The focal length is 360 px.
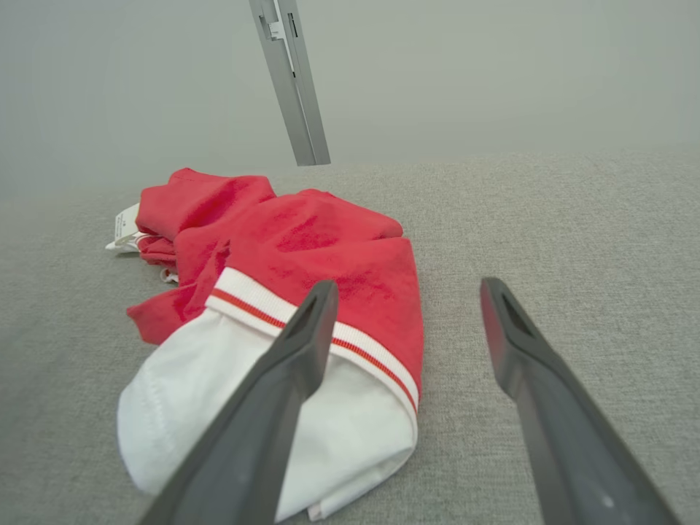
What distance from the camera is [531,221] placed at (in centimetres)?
25.9

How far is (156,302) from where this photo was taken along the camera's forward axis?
17.4cm

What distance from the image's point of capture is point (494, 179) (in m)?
0.33

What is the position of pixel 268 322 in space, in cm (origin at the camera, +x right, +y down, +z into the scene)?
(-3.2, 2.4, 15.0)

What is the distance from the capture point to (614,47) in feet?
1.71

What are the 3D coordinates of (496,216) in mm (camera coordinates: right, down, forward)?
(115, -37, 272)

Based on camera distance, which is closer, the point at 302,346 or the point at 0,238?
the point at 302,346

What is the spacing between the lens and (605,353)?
168 mm

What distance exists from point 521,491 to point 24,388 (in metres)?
0.28

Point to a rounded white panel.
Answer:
(220, 394)

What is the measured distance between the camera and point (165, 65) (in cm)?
68.6

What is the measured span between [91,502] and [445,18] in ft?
2.24

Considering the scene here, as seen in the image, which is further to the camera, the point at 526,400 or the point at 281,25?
the point at 281,25

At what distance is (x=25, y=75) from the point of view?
0.74 meters

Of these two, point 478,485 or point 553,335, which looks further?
point 553,335

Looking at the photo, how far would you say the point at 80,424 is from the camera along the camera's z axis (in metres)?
0.20

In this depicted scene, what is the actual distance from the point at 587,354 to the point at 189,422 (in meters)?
0.18

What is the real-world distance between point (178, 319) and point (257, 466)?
0.12m
